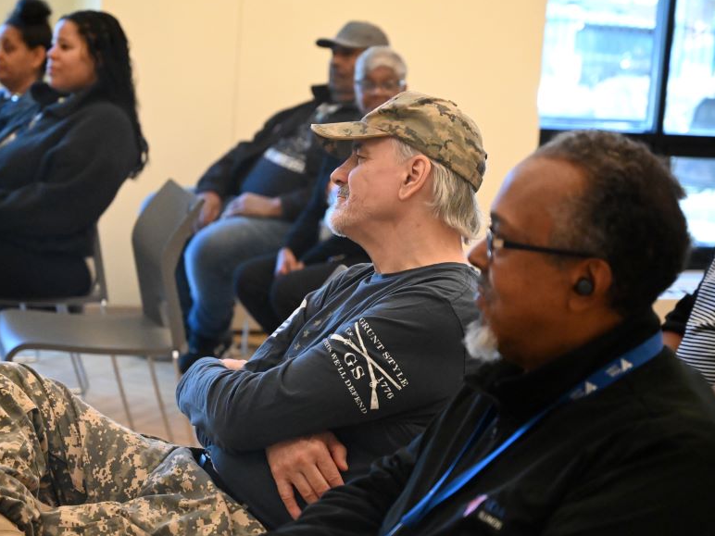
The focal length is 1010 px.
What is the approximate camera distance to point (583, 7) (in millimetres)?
5561

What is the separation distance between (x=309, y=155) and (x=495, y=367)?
3.09 m

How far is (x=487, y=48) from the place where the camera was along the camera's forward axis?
5.25 meters

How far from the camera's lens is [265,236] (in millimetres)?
4221

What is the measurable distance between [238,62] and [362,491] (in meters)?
3.84

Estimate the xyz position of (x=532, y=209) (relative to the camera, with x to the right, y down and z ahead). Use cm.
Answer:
(20, -7, 115)

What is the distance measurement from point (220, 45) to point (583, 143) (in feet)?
13.1

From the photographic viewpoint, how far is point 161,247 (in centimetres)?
300

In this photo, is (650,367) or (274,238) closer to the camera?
(650,367)

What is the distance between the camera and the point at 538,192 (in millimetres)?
1141

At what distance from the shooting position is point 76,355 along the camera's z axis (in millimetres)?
3926

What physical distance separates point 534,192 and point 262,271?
2940 millimetres

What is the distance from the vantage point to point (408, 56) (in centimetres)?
516

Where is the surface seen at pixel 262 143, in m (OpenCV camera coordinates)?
(-0.42, -0.56, 4.51)

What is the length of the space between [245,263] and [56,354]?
3.58 feet

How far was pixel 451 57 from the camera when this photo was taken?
5.21 meters

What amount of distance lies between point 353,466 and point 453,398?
36cm

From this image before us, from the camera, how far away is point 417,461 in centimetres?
134

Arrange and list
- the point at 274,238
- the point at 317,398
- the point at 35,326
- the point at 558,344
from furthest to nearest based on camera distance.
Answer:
the point at 274,238 > the point at 35,326 > the point at 317,398 > the point at 558,344

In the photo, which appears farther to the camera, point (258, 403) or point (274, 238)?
point (274, 238)

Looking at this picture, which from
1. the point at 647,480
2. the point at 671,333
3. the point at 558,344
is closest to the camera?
the point at 647,480

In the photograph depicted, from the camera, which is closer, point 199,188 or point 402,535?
point 402,535

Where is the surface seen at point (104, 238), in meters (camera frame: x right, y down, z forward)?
(-1.25, -0.15, 4.98)
